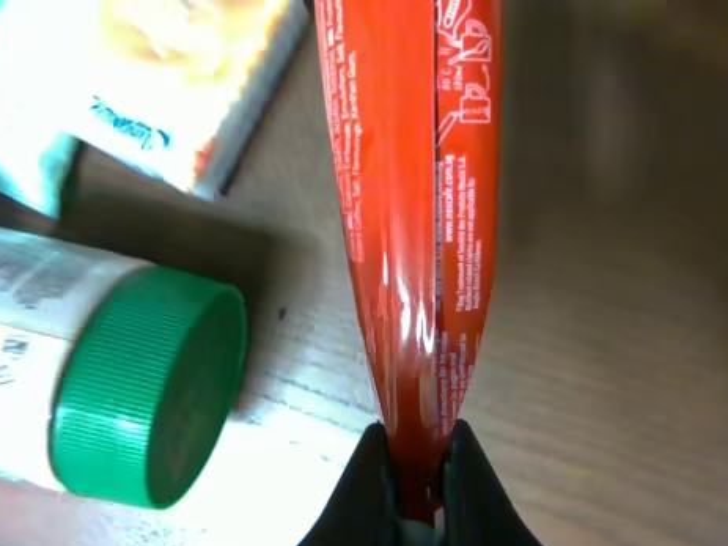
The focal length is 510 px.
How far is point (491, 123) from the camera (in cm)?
7.8
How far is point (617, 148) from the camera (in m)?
0.179
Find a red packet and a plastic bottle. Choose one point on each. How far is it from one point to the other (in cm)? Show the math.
Red packet: pixel (409, 52), depth: about 7.2 cm
Plastic bottle: pixel (77, 340), depth: about 12.1 cm
Difference in the image plane: about 9.2 cm
Depth difference = 12.1 - 7.2 = 4.9 cm
Total distance = sqrt(difference in the image plane^2 + depth difference^2) = sqrt(9.2^2 + 4.9^2) = 10.4 cm
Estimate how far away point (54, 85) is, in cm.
15.4
